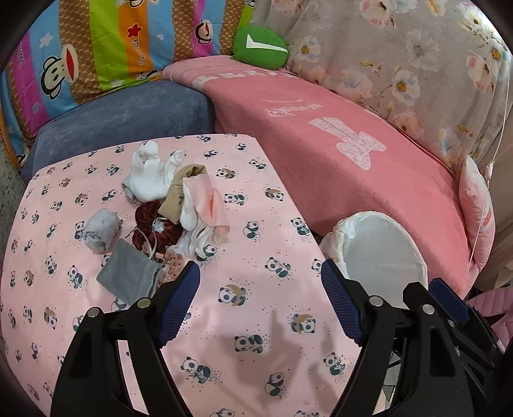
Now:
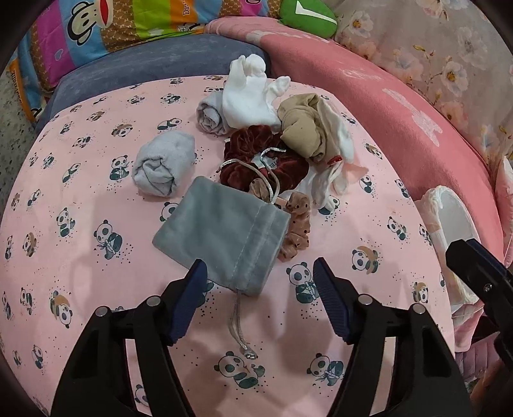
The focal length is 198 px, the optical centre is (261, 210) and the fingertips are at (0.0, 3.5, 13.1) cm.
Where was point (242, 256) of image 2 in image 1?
[136, 289]
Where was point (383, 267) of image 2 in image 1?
[251, 301]
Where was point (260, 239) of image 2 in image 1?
[142, 280]
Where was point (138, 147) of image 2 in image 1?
[90, 215]
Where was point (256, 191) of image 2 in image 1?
[145, 250]
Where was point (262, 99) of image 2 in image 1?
[158, 177]
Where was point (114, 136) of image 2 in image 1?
[76, 204]
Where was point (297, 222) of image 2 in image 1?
[171, 268]
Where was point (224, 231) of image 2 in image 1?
[128, 275]
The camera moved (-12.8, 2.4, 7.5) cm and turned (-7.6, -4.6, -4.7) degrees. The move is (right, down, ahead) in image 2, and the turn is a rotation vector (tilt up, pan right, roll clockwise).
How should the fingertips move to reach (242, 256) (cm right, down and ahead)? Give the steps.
In image 1: (136, 289)
Lens distortion: too large to triangulate
Estimated depth: about 13.5 cm
Right of the camera = (x - centre x) * depth / focal length = (242 - 261) * 13.5 / 198 = -1.3 cm
Down from the camera = (y - centre y) * depth / focal length = (256 - 210) * 13.5 / 198 = 3.1 cm
From the fingertips = (right, down, depth) - fingertips = (-1.3, 3.1, 13.5) - (0.0, 3.5, 13.1) = (-1.3, -0.4, 0.4) cm
Is that point where the fingertips would close? maybe
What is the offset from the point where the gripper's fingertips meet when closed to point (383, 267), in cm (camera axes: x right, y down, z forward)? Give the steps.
In image 1: (251, 301)
Lens distortion: too large to triangulate
Estimated depth: about 17.2 cm
Right of the camera: about 12.8 cm
Down from the camera: about 6.0 cm
From the fingertips = (right, down, depth) - fingertips = (12.8, 6.0, 17.2) - (0.0, 3.5, 13.1) = (12.8, 2.5, 4.1) cm
Is that point where the fingertips would close? no
